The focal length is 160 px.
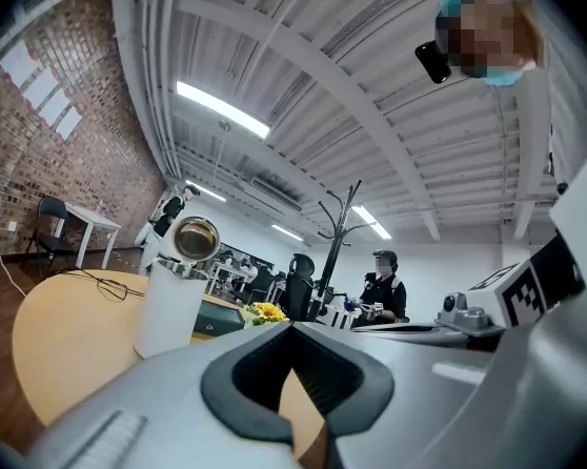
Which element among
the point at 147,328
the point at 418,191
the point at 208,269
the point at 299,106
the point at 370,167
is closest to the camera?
the point at 147,328

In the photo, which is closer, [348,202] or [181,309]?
[181,309]

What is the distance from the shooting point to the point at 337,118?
171.8 centimetres

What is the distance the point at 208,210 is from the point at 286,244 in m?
2.639

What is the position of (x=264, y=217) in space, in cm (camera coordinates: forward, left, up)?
(492.0, 90.3, 55.0)

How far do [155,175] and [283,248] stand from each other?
4164mm

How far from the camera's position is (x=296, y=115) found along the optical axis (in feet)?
6.070

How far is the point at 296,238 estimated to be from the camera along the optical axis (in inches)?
190.80

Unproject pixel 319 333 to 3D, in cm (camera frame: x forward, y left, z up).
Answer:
(9.1, -1.7, -6.4)

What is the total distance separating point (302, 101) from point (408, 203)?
246.8 cm

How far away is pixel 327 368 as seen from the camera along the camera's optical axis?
6.4 cm

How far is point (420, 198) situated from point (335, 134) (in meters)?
1.562

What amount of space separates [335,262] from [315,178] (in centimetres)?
244.9

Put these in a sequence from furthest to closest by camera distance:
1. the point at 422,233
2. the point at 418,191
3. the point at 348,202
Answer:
1. the point at 422,233
2. the point at 418,191
3. the point at 348,202

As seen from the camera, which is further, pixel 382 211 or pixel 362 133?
pixel 382 211

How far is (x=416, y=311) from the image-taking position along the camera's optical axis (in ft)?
8.044

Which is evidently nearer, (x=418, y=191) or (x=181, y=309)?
(x=181, y=309)

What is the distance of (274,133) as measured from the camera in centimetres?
224.3

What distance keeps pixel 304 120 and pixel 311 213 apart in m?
2.675

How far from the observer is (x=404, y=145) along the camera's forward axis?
5.438 ft

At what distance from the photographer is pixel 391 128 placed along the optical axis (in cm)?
151.8

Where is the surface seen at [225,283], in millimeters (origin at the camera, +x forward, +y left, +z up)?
(4103, 1896, -1362)

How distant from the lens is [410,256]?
3.028m
